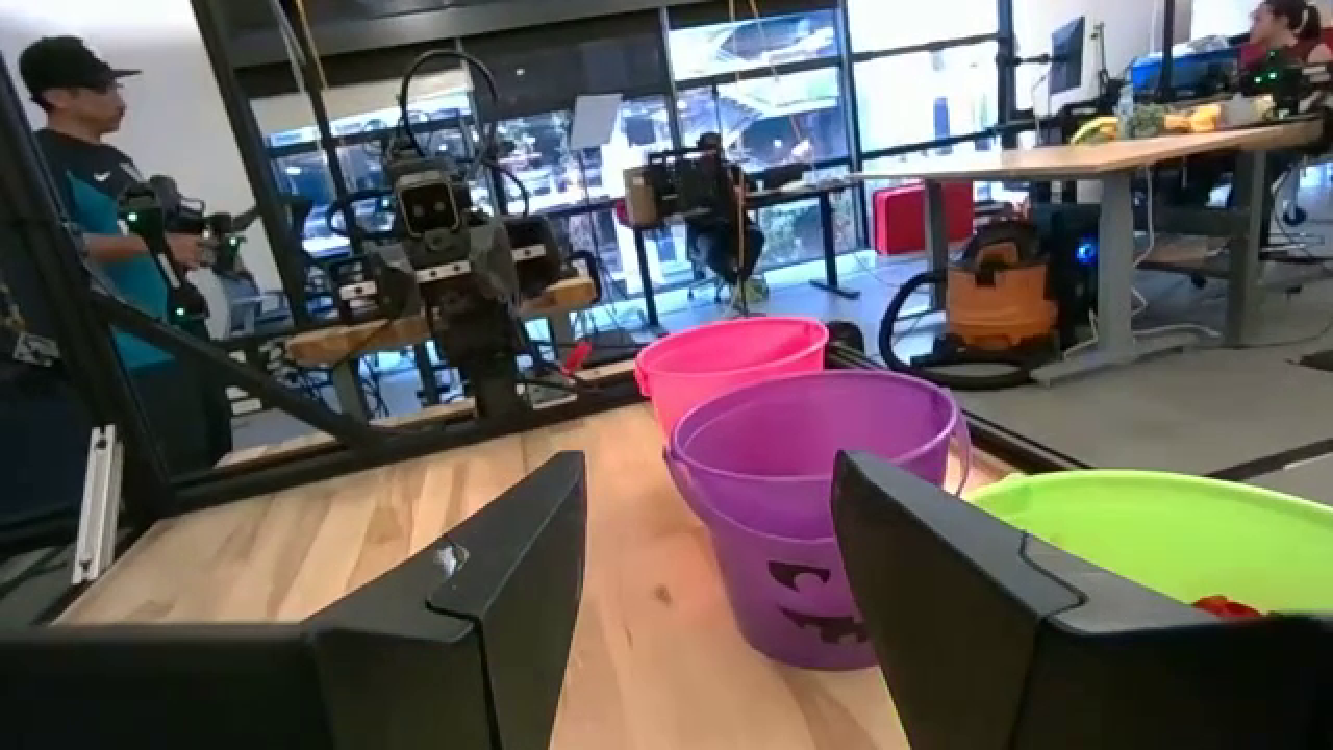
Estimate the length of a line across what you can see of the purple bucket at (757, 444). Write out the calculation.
Actual size ~ 16.1 cm
Opposite edges: (738, 623), (854, 372)
Apparent size = sqrt((854 - 738)**2 + (623 - 372)**2) = 277 px
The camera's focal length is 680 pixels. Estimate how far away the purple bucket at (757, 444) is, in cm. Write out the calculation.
Distance = focal length * actual size / apparent size = 680 * 16.1 / 277 = 39.5 cm
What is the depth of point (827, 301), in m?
4.642
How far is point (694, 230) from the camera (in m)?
4.824
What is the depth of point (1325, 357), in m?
2.560
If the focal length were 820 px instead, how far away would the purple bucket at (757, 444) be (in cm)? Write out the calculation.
Distance = focal length * actual size / apparent size = 820 * 16.1 / 277 = 47.7 cm
